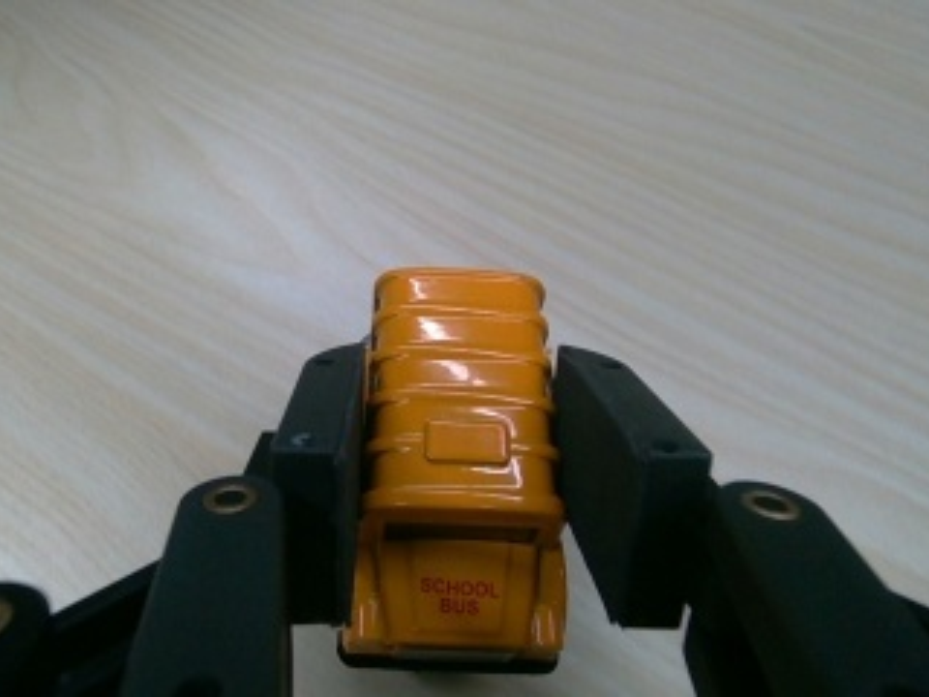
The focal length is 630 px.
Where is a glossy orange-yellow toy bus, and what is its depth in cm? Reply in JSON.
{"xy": [457, 480], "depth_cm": 8.4}
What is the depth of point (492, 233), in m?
0.176
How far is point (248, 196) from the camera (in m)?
0.178
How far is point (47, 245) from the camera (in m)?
0.166
